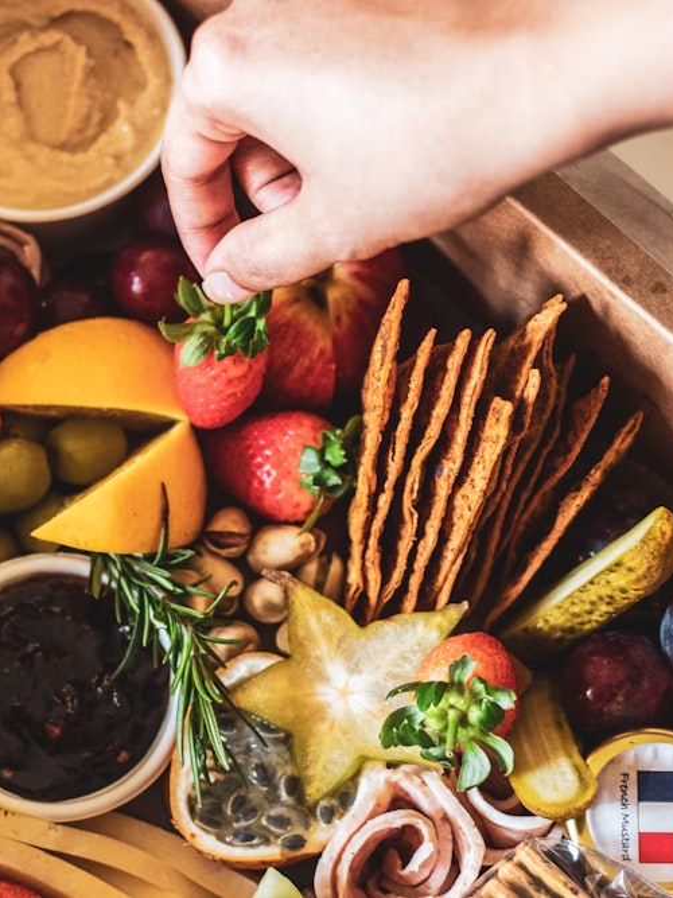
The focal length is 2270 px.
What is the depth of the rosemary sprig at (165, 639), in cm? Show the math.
Endpoints: (90, 568), (234, 762)
Real size ≈ 6.8 cm
Size in the image = sqrt((234 - 90)^2 + (762 - 568)^2) = 242 px
Distance from the camera = focal length * real size / size in the image = 2270 * 6.8 / 242 = 63.8 cm
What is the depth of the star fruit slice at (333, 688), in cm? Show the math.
Endpoints: (463, 605), (308, 805)
Real size ≈ 7.1 cm
Size in the image = sqrt((463 - 308)^2 + (805 - 605)^2) = 253 px
Distance from the camera = focal length * real size / size in the image = 2270 * 7.1 / 253 = 63.7 cm
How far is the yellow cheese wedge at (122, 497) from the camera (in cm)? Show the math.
Endpoints: (34, 538), (187, 422)
Real size ≈ 5.4 cm
Size in the image = sqrt((187 - 34)^2 + (538 - 422)^2) = 192 px
Distance from the camera = focal length * real size / size in the image = 2270 * 5.4 / 192 = 63.8 cm
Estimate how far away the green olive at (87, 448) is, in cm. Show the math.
Endpoints: (46, 448), (129, 448)
Real size ≈ 2.4 cm
Size in the image = 129 - 46 = 83 px
Distance from the camera = focal length * real size / size in the image = 2270 * 2.4 / 83 = 65.6 cm
